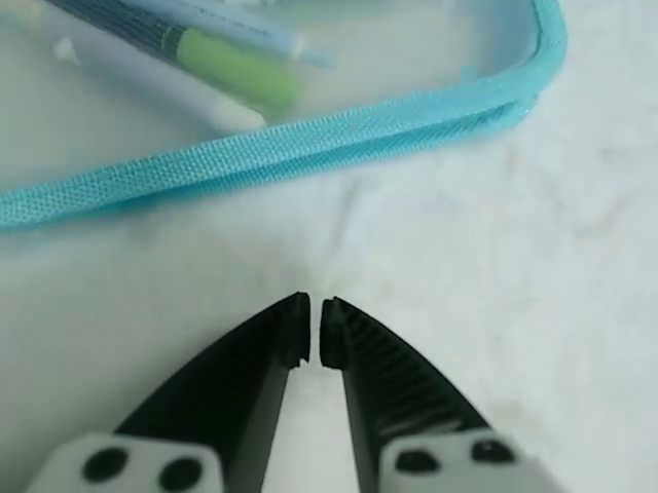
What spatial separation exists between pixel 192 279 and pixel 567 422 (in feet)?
0.419

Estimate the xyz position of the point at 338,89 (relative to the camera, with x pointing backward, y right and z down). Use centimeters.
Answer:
(-16.5, 0.0, -5.6)

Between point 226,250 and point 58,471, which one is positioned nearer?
point 58,471

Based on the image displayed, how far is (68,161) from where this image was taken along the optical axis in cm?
15.6

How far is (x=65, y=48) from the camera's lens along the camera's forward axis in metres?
0.163

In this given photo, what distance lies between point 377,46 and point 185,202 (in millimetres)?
89

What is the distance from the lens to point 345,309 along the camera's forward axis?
12.7cm

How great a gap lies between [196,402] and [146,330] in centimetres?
6.6

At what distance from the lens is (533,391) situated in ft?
0.487

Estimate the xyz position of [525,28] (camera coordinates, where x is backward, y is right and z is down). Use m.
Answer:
(-0.172, 0.069, -0.081)

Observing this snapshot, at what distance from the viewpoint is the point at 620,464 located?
0.476 feet

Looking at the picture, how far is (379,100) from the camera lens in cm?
16.5

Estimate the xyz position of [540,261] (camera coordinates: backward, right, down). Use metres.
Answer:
(-0.156, 0.068, 0.005)

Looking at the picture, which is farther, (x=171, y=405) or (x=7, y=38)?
(x=7, y=38)

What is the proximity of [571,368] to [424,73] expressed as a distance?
0.369 ft

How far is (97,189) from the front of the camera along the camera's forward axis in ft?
0.469

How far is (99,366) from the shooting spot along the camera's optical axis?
145mm

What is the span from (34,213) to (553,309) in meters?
0.168

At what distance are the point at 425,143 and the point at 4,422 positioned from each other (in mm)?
161

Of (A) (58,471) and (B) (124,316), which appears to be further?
(B) (124,316)

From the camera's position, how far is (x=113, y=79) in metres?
0.162
